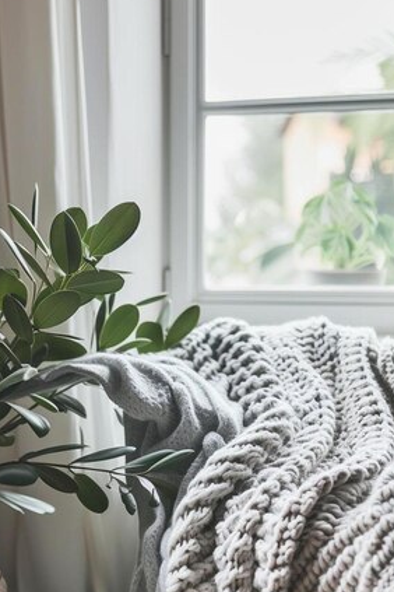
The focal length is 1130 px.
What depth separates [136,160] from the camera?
2718 mm

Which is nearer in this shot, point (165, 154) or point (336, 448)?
point (336, 448)

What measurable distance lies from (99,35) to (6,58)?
270mm

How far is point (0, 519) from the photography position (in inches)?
95.5

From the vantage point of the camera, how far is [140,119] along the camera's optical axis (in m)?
2.75

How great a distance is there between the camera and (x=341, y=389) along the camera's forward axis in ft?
7.10

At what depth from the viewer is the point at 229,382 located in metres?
2.16

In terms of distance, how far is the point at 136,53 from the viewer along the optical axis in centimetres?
274

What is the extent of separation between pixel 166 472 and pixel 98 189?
2.80ft

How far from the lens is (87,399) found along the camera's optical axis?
2.46 metres

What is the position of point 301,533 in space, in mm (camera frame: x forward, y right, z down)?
(1650, 154, 351)

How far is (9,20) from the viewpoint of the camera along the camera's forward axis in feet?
8.01

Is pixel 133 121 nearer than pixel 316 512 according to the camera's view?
No

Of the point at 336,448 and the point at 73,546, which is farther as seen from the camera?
the point at 73,546

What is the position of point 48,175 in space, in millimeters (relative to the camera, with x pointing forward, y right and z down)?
(2402, -315, -254)

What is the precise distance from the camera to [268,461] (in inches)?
75.0

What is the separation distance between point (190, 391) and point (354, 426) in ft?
1.02

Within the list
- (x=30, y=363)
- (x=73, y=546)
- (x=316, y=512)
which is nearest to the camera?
(x=316, y=512)

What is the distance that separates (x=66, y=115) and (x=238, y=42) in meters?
0.63

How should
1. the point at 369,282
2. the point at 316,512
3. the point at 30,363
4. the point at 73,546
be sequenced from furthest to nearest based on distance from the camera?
1. the point at 369,282
2. the point at 73,546
3. the point at 30,363
4. the point at 316,512

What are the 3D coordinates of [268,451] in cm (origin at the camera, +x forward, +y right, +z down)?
(190, 12, 26)

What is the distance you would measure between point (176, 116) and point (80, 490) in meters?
1.21

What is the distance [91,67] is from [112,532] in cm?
105
